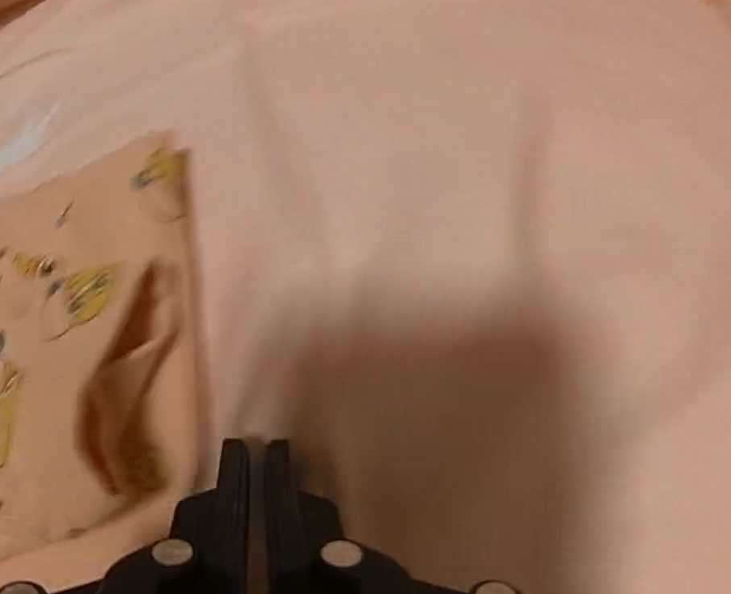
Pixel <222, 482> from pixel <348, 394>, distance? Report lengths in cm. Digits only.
3.8
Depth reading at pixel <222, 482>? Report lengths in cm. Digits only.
9.2
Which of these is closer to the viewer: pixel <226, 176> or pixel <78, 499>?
pixel <78, 499>
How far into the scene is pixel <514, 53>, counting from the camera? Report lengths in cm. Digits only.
15.6
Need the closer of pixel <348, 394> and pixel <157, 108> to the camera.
pixel <348, 394>
